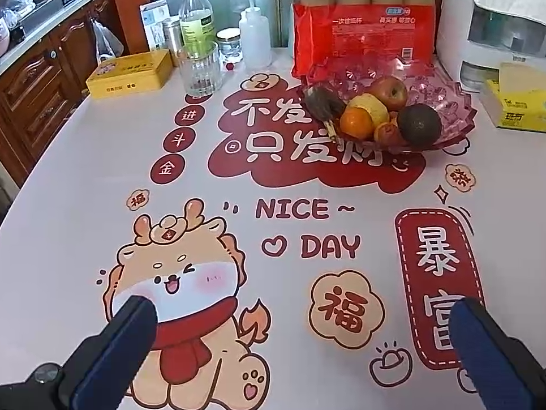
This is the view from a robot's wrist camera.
Question: Which way in the image would the avocado need to slide to cover the dark banana, right or left?
Answer: Left

Question: One person says the dark banana is left of the avocado in the camera view; another says right. Which word did the mistaken person use: left or right?
Answer: Right

Question: To grab the apple, should the gripper move toward the right or left side of the image?
Answer: Right

